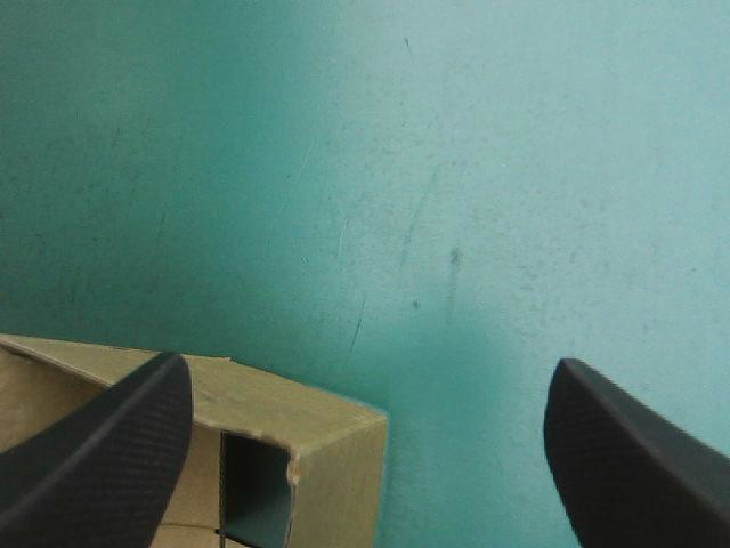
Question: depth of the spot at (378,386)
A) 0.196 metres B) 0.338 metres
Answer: B

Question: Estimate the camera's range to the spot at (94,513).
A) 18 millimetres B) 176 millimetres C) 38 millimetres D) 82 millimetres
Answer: D

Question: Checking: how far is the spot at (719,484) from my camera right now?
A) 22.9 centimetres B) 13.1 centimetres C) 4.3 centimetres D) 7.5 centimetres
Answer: D

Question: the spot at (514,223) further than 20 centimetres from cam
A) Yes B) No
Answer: A

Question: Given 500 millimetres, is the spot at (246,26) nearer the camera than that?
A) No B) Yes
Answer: B

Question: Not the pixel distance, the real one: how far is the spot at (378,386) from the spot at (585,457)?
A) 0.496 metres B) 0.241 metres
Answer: B

